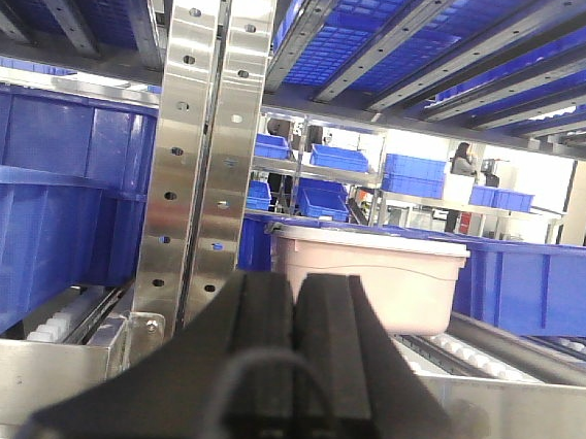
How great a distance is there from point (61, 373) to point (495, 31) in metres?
0.837

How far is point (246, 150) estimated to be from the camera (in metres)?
0.553

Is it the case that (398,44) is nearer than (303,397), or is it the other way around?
(303,397)

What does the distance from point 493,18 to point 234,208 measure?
2.025 feet

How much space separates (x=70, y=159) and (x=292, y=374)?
0.891 meters

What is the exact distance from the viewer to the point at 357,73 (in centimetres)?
110.6

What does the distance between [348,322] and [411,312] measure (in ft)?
2.282

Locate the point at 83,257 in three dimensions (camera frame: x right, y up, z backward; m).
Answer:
(-0.328, -0.059, -0.795)

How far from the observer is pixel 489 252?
90.0 centimetres

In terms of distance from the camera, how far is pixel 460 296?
3.059ft

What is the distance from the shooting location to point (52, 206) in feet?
1.982

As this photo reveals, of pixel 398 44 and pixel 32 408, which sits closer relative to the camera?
pixel 32 408

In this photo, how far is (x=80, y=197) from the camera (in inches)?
28.98

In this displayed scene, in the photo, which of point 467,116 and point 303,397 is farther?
point 467,116

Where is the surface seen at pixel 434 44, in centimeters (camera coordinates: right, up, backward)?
(28.5, 35.2, -101.7)

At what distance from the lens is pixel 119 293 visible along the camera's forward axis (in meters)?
0.830

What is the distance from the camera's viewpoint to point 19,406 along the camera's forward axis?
0.410 meters

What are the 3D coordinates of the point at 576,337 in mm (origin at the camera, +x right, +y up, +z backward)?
(528, -220, -973)

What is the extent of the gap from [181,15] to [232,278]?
482 mm

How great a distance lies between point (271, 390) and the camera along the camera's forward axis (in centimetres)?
7.5

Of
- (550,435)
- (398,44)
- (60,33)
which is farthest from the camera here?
(60,33)

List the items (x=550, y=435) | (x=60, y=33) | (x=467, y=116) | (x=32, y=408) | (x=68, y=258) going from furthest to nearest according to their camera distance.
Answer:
(x=467, y=116), (x=60, y=33), (x=68, y=258), (x=550, y=435), (x=32, y=408)
